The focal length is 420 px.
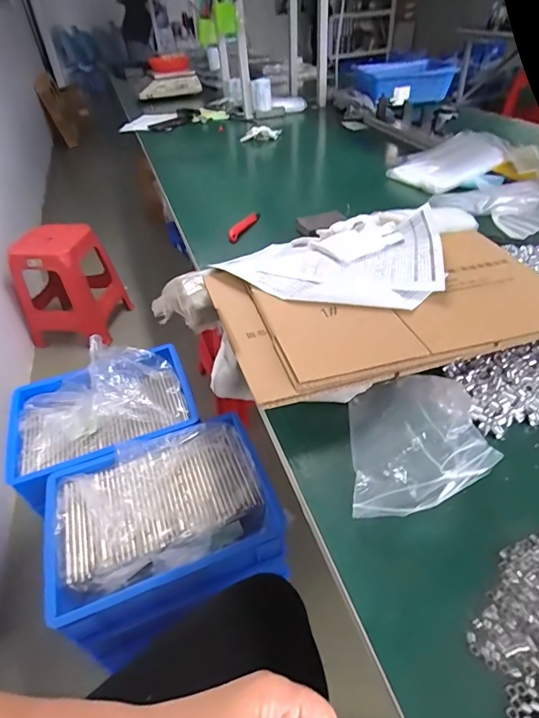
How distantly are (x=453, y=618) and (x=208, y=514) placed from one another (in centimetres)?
51.5

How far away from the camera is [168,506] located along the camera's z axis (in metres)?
0.806

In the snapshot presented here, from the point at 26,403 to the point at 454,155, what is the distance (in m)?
1.203

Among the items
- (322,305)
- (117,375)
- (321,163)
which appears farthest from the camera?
(321,163)

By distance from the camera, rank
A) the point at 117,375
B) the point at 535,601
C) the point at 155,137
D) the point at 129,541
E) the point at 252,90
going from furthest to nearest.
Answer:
1. the point at 155,137
2. the point at 252,90
3. the point at 117,375
4. the point at 129,541
5. the point at 535,601

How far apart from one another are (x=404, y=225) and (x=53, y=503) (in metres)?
0.838

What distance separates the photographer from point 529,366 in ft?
1.720

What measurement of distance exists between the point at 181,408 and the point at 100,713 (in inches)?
29.11

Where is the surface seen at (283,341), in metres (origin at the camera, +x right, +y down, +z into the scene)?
(0.016, -0.021, 0.513)

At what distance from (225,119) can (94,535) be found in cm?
136.7

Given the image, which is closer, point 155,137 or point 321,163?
point 155,137

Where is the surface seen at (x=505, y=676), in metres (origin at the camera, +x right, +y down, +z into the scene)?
(0.170, 0.229, 0.304)

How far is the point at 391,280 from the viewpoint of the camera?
59.8cm

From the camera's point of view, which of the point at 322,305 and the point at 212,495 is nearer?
the point at 322,305

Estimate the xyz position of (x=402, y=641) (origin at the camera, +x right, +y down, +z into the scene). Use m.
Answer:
(0.104, 0.222, 0.331)

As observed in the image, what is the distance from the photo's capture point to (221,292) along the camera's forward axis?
605 millimetres

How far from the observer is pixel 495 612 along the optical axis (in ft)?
1.094

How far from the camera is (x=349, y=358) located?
51.7 centimetres

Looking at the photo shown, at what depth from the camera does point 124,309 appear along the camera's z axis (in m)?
2.010

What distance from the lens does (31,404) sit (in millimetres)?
1008

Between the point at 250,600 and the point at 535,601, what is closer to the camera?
the point at 535,601

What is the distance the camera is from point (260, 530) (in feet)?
2.502

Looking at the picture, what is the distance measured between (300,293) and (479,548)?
35.6 centimetres
